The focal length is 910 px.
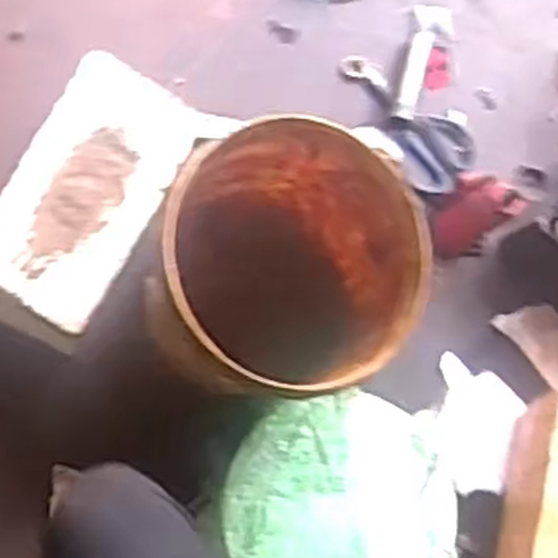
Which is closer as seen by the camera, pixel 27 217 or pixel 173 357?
pixel 27 217

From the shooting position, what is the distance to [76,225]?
1.097m

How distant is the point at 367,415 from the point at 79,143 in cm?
49.6

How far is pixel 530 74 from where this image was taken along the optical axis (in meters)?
1.517

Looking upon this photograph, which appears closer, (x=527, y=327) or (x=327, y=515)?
(x=327, y=515)

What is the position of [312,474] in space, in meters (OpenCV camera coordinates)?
(0.042, 0.246, 1.135)

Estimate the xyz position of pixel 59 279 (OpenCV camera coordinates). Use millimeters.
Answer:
(-264, 0, 1080)

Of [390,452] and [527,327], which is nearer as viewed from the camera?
[390,452]

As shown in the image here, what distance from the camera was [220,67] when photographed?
1408 mm

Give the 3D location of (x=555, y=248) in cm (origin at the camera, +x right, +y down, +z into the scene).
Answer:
(40.8, -4.2, 140.5)

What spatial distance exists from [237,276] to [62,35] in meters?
0.442

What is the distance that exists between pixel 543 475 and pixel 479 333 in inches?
10.82

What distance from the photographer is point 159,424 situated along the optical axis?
4.158 ft

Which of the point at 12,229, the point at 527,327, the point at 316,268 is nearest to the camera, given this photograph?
the point at 12,229

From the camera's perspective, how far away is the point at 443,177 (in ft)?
4.560

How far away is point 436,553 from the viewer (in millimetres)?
1155

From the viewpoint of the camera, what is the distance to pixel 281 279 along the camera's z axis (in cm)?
123.5

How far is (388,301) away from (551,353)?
1.194ft

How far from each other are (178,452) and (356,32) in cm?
70.1

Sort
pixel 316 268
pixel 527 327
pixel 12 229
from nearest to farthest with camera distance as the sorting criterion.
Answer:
1. pixel 12 229
2. pixel 316 268
3. pixel 527 327

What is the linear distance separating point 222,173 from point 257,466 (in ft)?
1.228

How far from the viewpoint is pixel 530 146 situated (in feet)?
4.955

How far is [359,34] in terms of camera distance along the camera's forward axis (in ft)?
4.803
